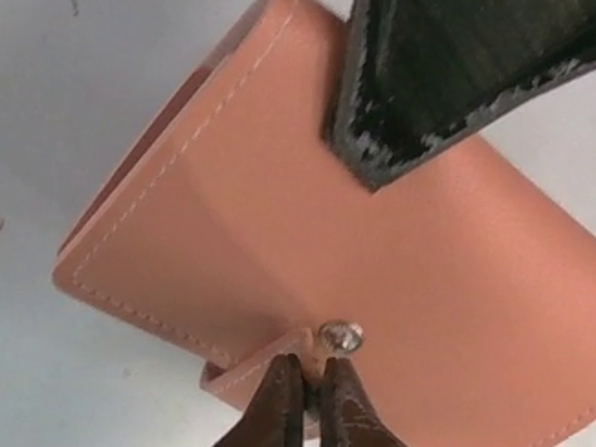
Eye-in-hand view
Q: At what distance from the camera does the spot at (19, 158) appear? Answer in a sentence.
A: The distance between the camera and the spot at (19, 158) comes out to 0.190 meters.
Q: Looking at this photo, what's the depth of the spot at (30, 171)? Answer in a sentence.
A: The photo places the spot at (30, 171) at a depth of 0.191 meters.
Q: The spot at (378, 257) and the spot at (558, 57): which is further from the camera? Answer in a sentence.
A: Of the spot at (378, 257) and the spot at (558, 57), the one sitting further away is the spot at (378, 257).
Q: Need depth of the spot at (270, 55) from the camera. Answer in a sentence.
A: Relative to the camera, the spot at (270, 55) sits at a depth of 0.118 meters.
